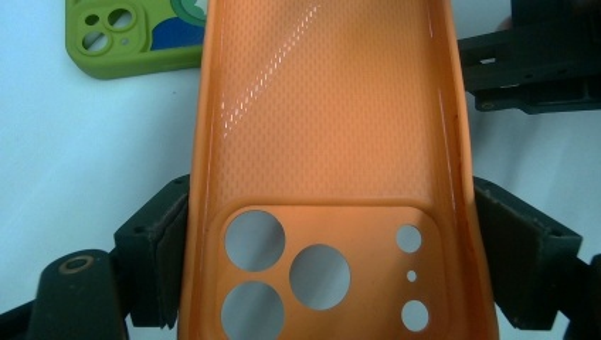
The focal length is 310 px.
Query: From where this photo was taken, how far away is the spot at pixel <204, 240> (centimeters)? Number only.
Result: 7.7
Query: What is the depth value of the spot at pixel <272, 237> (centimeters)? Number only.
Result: 15.3
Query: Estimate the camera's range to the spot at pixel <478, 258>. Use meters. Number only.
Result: 0.072
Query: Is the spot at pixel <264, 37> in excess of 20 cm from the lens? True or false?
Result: False.
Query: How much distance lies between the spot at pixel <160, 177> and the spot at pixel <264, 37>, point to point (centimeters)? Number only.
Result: 9.9
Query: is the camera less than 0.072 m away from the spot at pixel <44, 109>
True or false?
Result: False.
